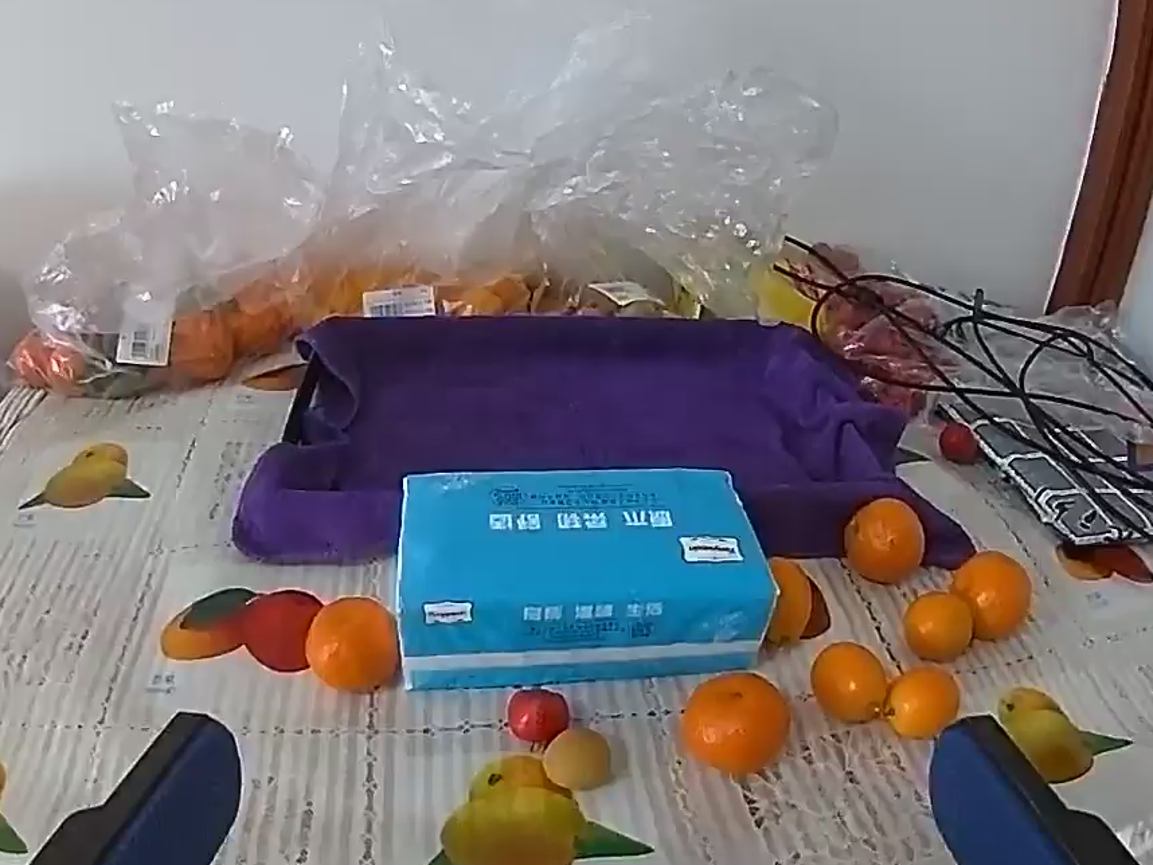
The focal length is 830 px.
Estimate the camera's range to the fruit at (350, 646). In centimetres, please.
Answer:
~32.8 cm
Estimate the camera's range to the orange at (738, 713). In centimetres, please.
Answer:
~30.7 cm
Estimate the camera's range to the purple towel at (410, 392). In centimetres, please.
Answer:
~53.2 cm
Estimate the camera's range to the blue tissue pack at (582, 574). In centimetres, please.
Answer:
~32.7 cm
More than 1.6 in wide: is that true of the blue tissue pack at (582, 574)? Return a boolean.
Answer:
true
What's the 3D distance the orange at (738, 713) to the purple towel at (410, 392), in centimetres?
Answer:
~32.0 cm
